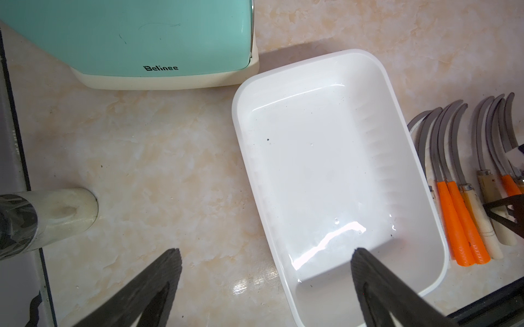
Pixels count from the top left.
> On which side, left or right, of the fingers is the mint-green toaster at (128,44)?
Pretty sure it's left.
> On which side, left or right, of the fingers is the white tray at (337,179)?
Pretty sure it's right.
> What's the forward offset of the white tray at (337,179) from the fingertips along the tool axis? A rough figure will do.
21 cm or so.
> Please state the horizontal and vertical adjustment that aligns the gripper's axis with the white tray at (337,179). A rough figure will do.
It's 13 cm right and 10 cm down in the gripper's frame.
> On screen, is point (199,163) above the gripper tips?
Yes.
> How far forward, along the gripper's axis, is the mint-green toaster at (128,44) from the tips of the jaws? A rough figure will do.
17 cm forward.
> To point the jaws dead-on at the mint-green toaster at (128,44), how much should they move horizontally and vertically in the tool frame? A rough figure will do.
Go 15 cm left and 10 cm up.
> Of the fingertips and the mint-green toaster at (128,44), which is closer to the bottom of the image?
The fingertips are closer to the bottom edge than the mint-green toaster at (128,44).
